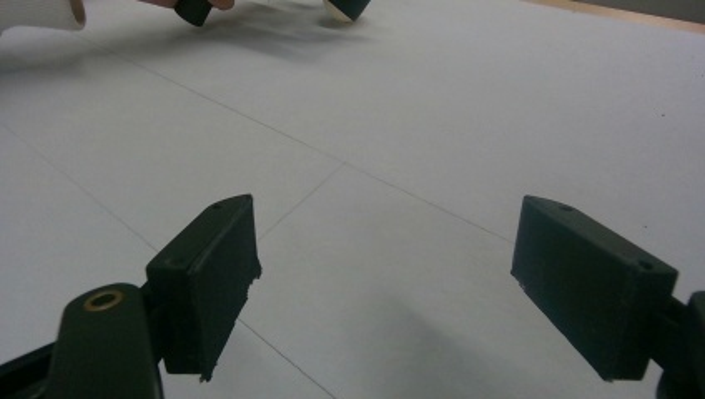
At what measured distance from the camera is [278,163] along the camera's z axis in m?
0.19

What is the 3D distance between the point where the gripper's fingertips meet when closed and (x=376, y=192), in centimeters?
6.8

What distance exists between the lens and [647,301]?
0.206ft

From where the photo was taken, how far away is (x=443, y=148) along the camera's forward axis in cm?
20.2

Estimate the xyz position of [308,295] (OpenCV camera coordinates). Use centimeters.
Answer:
(-1.7, 3.7, 14.1)

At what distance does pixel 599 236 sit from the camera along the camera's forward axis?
0.07 m

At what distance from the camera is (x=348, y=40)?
0.978 feet

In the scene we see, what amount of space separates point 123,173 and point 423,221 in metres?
0.16

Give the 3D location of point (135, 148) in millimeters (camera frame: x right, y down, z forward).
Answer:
(-122, -28, 203)

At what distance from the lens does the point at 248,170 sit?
0.19m

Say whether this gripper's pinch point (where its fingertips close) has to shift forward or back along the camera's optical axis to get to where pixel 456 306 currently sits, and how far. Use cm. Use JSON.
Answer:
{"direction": "forward", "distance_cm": 2.5}

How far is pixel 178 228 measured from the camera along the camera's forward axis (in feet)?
0.54

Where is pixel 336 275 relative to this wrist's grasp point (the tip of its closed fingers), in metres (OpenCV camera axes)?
(-0.015, 0.024, 0.034)

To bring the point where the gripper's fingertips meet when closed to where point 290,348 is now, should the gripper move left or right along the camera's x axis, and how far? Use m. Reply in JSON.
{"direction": "left", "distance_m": 0.030}

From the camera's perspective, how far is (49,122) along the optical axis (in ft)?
0.73

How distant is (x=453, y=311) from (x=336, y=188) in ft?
0.26

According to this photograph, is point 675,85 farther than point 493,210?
Yes

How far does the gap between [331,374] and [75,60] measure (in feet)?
1.01

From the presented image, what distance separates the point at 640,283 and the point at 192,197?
173 mm

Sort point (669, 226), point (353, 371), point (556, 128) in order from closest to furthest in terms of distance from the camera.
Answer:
point (353, 371), point (669, 226), point (556, 128)

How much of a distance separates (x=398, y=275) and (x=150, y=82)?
0.734 ft

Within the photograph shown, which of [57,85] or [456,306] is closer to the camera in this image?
[456,306]

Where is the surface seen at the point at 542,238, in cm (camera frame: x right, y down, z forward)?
(4.5, 0.9, 8.5)

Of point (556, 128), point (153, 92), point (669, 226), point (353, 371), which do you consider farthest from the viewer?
point (153, 92)

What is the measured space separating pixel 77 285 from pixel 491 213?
179mm

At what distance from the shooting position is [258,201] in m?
0.17

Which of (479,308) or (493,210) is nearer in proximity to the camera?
(479,308)
